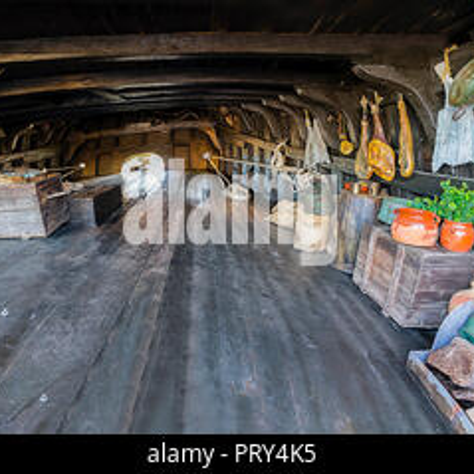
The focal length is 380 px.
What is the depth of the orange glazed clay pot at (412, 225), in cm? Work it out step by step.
Edge pixels: (390, 226), (439, 226)
Real size: about 32.7 cm
Apparent size = 439 - 390 = 49 px
Depth = focal length * real size / apparent size = 380 * 32.7 / 49 = 253.6 cm
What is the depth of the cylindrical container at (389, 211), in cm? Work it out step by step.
Edge pixels: (379, 206), (408, 206)
Real size: about 25.1 cm
Apparent size = 408 - 379 = 29 px
Depth = focal length * real size / apparent size = 380 * 25.1 / 29 = 328.9 cm
